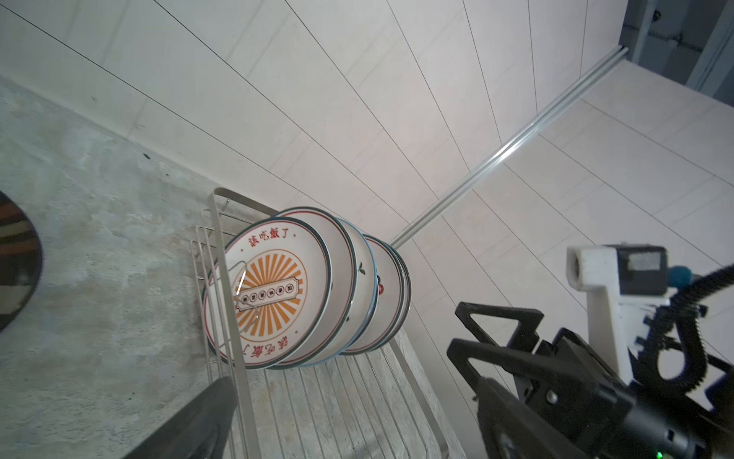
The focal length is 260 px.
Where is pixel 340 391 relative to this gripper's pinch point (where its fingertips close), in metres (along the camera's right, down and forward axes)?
(-0.024, 0.188, 0.353)

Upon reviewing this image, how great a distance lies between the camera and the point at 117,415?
22.7 centimetres

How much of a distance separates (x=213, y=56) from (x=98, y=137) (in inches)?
8.24

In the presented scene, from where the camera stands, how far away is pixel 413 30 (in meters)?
0.50

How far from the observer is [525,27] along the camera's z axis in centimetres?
58.1

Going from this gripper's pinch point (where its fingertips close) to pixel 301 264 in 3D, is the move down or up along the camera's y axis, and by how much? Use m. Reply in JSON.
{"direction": "up", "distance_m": 0.027}

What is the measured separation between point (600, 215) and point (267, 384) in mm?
874

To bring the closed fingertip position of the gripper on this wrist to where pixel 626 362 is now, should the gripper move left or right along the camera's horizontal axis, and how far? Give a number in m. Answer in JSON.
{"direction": "right", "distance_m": 0.183}

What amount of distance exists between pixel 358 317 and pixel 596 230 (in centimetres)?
73.4

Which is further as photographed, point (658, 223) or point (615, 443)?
point (658, 223)

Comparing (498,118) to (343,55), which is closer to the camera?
(343,55)

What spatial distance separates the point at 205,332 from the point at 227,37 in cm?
42.3

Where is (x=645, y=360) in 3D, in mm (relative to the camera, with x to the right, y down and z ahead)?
(204, 75, 178)

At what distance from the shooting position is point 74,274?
0.868 ft

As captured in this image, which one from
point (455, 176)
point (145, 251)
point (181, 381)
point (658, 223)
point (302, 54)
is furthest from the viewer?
point (455, 176)

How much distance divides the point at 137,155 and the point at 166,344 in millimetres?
314

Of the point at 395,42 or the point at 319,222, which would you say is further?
the point at 395,42

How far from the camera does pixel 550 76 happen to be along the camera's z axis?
0.72m

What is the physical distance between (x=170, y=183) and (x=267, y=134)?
205mm

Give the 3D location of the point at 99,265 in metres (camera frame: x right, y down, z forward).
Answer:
(-0.285, 0.021, 0.286)

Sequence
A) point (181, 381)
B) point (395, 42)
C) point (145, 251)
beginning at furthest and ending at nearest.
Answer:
point (395, 42) > point (145, 251) > point (181, 381)

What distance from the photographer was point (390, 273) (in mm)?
446

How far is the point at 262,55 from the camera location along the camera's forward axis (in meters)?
0.44

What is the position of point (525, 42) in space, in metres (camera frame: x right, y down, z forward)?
(0.407, -0.448, 0.607)

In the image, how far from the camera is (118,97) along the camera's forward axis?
411 millimetres

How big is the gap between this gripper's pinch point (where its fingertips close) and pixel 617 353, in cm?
19.5

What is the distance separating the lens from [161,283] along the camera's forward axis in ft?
1.07
